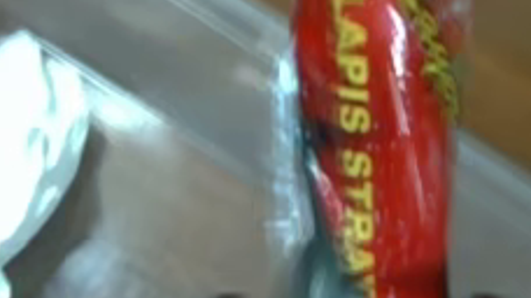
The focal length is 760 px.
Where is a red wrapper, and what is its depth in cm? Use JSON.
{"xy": [376, 26], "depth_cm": 8.3}
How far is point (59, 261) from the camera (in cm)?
30.3
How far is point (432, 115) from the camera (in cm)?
8.5
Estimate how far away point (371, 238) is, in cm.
8.4
